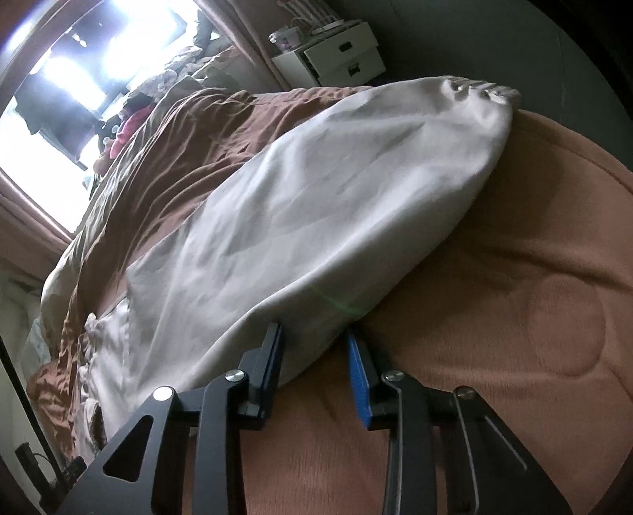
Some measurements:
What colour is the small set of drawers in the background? The drawers are white.
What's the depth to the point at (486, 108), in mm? 113 millimeters.
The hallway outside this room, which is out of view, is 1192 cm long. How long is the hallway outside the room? 1192 cm
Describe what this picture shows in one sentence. Two dark gripper jaws reach over a rumpled bed with a pale piece of fabric lying across it, with a bright window and a small set of drawers in the background.
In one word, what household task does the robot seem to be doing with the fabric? Bedmaking
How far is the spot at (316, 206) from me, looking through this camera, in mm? 139 millimeters.
